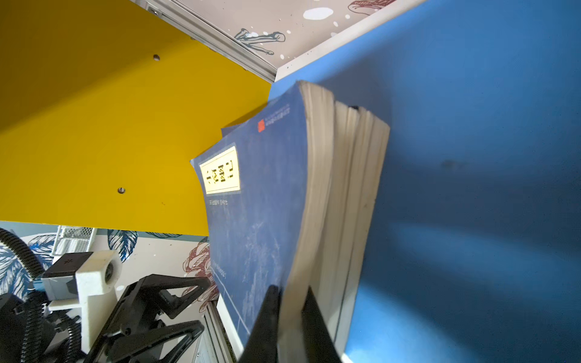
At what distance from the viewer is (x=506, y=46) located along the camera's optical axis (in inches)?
3.37

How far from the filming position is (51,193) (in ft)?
0.565

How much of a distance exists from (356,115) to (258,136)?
0.056m

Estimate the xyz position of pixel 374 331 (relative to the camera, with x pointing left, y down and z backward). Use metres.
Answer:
(-0.045, 0.075, -0.107)

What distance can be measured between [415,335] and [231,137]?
0.511 ft

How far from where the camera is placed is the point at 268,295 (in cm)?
8.5

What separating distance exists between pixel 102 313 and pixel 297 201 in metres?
0.260

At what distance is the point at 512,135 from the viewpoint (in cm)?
7.9

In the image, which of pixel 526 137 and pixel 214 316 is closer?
pixel 526 137

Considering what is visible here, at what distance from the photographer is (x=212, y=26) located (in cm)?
54.6

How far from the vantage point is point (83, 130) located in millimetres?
179

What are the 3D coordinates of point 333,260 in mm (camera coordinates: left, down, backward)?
(-22, 38, -101)

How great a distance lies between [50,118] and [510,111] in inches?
11.75

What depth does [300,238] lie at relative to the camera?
82 mm

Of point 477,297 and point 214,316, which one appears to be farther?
point 214,316

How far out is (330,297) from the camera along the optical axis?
0.339 ft

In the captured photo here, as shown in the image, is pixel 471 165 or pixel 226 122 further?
pixel 226 122
